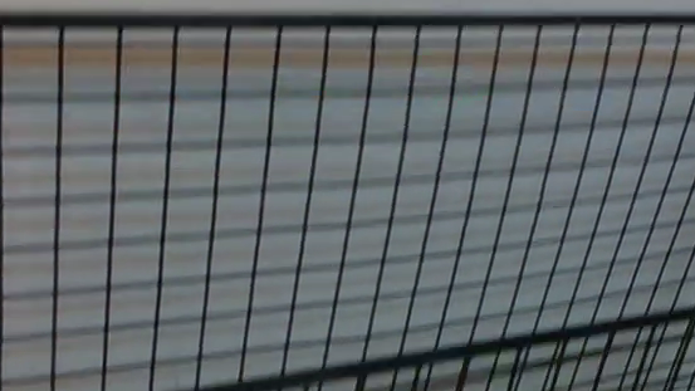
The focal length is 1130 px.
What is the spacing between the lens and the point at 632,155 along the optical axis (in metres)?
0.44

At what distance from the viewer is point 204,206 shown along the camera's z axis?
1.200ft

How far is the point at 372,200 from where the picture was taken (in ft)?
1.30

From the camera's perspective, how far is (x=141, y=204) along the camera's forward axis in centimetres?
35.5

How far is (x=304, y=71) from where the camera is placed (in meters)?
0.36
